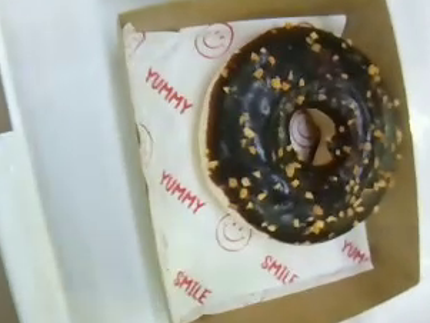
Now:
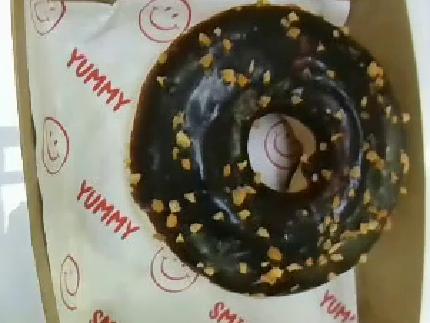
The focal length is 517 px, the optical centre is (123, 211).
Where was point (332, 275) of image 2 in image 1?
[356, 222]
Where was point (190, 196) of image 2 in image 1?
[257, 173]
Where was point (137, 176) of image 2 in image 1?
[215, 162]
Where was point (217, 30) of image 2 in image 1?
[263, 50]
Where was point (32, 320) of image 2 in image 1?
[129, 285]
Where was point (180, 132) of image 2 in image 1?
[246, 127]
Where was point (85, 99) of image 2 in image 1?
[160, 106]
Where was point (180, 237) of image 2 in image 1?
[250, 205]
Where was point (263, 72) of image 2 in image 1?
[299, 78]
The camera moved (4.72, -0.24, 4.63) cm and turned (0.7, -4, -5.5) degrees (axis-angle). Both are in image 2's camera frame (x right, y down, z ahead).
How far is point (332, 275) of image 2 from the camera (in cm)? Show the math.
In image 1: (356, 222)
Lens distortion: too large to triangulate
Estimated depth ~ 15.4 cm
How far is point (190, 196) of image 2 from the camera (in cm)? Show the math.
In image 1: (257, 173)
Lens distortion: small
Without the rotation = (257, 173) rotated by (-0.7, 4, 5.5) degrees = (299, 194)
Shift in x = 299 - 190 = 109 px
Pixels from centre = 299 - 123 = 176 px
Depth = (focal length * move right - pixels from centre * move ahead) / shift = (517 * 4.72 - 176 * 4.63) / 109 = (2440.24 - 814.88) / 109 = 1625.36 / 109 = 14.9 cm
